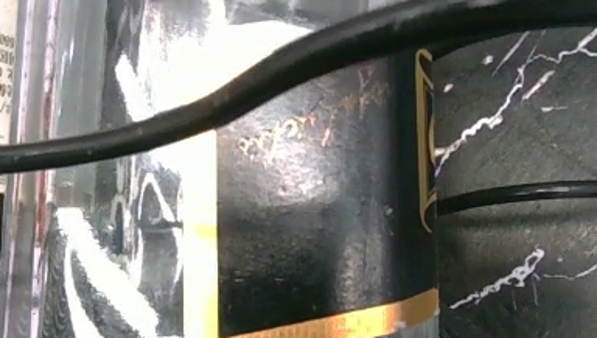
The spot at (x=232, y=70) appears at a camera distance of 9.1 cm.
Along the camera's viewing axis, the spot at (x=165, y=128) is 7.2 cm out.
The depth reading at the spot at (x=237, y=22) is 9.3 cm.
